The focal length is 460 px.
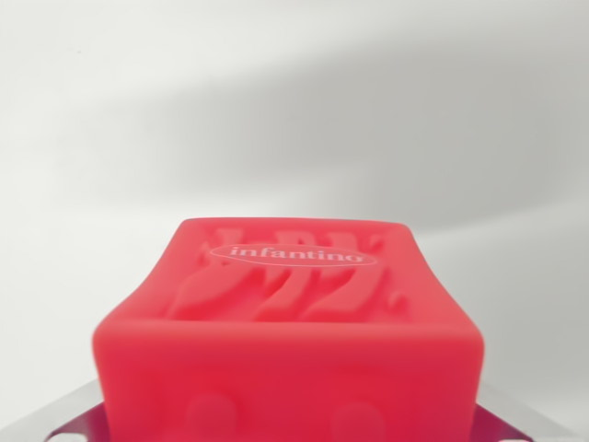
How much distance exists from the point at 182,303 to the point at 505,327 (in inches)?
7.59

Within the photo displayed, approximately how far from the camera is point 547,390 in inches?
9.21

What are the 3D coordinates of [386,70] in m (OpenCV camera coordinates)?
(0.035, -0.062, 0.192)

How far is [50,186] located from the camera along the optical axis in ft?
0.68

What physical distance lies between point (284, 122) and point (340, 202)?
0.04 meters

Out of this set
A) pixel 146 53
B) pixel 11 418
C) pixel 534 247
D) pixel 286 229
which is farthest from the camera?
pixel 11 418

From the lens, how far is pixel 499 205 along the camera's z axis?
0.21 metres

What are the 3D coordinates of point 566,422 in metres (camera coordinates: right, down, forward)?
(0.135, 0.102, 0.239)

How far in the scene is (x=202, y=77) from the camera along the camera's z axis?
0.635ft

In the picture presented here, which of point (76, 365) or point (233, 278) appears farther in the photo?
point (76, 365)

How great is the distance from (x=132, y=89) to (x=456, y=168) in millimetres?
141

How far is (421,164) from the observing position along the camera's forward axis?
20.3 centimetres

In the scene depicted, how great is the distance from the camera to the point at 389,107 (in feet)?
0.64

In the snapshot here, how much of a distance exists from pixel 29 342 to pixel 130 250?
0.07m

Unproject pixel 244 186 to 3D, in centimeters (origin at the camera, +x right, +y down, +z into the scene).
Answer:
(-2.6, -1.6, 20.6)

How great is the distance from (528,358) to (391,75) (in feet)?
0.49

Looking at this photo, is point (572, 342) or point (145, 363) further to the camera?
point (572, 342)

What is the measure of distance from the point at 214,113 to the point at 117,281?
91 mm

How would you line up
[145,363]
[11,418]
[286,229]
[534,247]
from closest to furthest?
[145,363] < [286,229] < [534,247] < [11,418]

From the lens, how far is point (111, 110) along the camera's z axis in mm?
198

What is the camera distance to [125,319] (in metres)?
0.07

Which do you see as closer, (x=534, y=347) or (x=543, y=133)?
(x=543, y=133)

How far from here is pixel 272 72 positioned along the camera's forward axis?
19.3 cm
